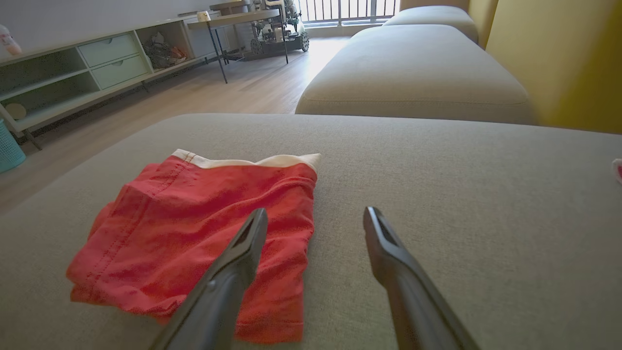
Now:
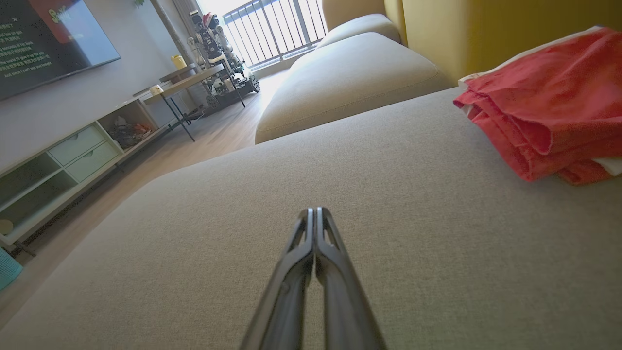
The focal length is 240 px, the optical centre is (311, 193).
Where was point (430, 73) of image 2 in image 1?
[519, 97]
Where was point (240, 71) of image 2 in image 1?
[294, 23]
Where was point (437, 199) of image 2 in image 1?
[554, 289]
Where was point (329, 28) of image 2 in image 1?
[402, 7]
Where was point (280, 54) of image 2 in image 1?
[339, 18]
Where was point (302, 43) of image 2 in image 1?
[366, 15]
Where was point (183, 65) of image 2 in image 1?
[238, 0]
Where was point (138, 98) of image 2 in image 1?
[182, 19]
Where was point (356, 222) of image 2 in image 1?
[435, 280]
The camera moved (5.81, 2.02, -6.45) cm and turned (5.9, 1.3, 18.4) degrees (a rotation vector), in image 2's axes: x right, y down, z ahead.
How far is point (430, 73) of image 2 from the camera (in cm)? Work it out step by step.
Match in image 1: (519, 97)
Lens distortion: too large to triangulate
Depth by eye ≈ 62.0 cm
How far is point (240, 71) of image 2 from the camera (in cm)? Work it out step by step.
Match in image 1: (294, 23)
Lens distortion: small
Without the rotation = (294, 23) rotated by (-5.9, -1.3, -18.4) degrees = (244, 70)
Shift in x = 244 - 240 = 4 px, too small to triangulate
Depth by eye ≈ 293.0 cm
